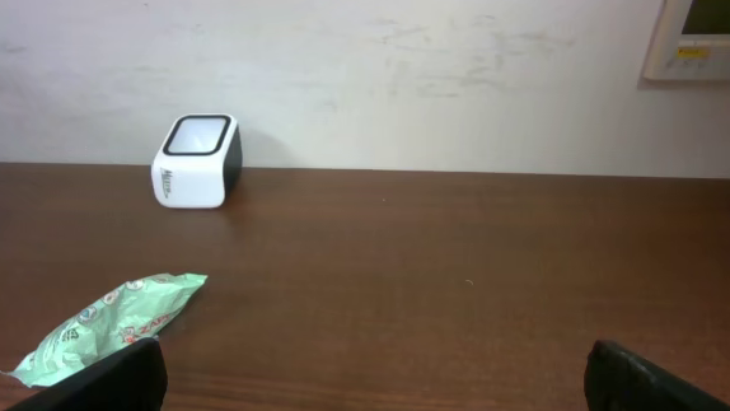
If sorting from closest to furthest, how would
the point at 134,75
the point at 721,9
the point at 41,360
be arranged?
the point at 41,360, the point at 721,9, the point at 134,75

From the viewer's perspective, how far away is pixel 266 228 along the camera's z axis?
487 millimetres

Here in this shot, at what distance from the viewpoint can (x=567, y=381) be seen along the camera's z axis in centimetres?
29.3

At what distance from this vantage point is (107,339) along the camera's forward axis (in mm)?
302

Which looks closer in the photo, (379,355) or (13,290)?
(379,355)

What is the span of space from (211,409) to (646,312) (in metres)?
0.362

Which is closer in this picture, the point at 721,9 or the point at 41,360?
the point at 41,360

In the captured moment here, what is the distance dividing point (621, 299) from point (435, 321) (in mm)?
176

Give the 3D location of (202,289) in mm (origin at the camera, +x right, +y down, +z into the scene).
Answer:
(-152, 79, 388)

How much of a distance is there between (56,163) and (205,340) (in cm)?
53.9

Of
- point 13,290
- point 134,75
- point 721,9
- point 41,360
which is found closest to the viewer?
point 41,360

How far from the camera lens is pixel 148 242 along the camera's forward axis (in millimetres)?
461

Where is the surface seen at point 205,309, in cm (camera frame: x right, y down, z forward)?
(-14.1, 9.2, 36.3)

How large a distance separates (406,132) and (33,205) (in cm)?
51.2

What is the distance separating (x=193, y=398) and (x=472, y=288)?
0.249 meters

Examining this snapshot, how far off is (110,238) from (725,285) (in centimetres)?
64.2

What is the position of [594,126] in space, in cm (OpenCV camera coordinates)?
(32.6, -11.2, 58.1)

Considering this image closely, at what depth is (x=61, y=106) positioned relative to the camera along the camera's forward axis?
2.068ft

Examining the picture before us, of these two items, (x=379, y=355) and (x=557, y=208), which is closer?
(x=379, y=355)

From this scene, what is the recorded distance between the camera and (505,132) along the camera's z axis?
0.596 m

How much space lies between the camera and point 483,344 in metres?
0.325

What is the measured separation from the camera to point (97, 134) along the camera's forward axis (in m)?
0.647

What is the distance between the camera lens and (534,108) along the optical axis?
0.577 metres
